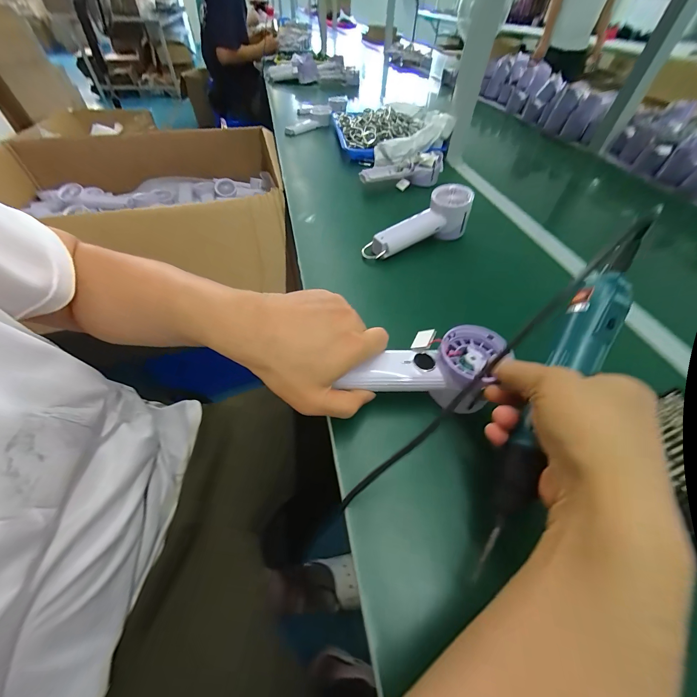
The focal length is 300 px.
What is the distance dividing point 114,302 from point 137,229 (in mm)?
454

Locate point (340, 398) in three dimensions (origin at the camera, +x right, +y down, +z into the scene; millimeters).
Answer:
(-7, 42, 249)

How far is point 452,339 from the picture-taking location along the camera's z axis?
0.936 feet

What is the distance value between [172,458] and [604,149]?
1216 mm

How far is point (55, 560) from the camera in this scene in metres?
0.222

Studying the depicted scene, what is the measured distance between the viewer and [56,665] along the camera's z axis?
209 mm

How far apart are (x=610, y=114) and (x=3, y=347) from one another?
47.07 inches

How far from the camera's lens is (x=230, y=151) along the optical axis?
38.03 inches

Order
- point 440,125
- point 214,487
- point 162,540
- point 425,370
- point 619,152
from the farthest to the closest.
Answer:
point 619,152 > point 440,125 > point 214,487 > point 162,540 > point 425,370

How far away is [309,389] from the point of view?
0.238 meters

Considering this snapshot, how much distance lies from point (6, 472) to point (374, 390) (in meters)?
0.265

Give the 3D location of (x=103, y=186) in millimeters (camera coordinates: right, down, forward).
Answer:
(-777, -515, 946)

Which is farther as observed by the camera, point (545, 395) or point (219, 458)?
point (219, 458)

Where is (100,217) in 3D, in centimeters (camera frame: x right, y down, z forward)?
(-47.9, -25.3, 57.5)

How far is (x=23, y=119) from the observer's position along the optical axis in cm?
139.0

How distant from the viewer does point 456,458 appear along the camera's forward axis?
0.857ft

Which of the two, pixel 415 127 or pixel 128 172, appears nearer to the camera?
pixel 415 127

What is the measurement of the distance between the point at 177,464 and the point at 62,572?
0.507 feet

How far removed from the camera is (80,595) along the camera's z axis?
22.7 centimetres

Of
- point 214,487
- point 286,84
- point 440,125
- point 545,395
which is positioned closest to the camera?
point 545,395

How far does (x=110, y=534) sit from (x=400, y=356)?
0.971ft

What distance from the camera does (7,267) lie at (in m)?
0.222
